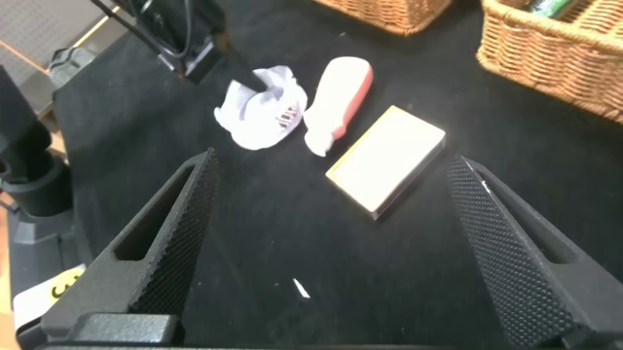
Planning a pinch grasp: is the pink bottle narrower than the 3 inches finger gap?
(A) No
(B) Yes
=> B
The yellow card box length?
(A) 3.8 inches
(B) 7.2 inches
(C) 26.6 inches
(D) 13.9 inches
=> A
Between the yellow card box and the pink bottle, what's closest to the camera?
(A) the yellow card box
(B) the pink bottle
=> A
